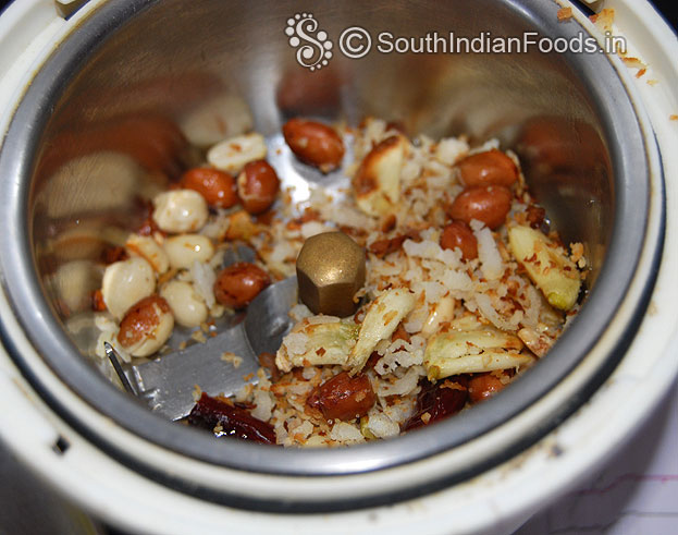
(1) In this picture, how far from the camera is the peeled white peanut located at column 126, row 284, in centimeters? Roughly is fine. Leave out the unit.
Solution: 19
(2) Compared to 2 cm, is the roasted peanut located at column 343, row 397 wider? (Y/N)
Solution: N
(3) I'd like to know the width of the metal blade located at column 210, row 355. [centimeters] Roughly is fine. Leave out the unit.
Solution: 1
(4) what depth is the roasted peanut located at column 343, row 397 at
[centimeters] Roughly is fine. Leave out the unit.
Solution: 17
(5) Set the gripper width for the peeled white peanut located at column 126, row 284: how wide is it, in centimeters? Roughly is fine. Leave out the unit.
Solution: 1
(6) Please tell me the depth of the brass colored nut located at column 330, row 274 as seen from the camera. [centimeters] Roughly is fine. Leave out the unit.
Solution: 18
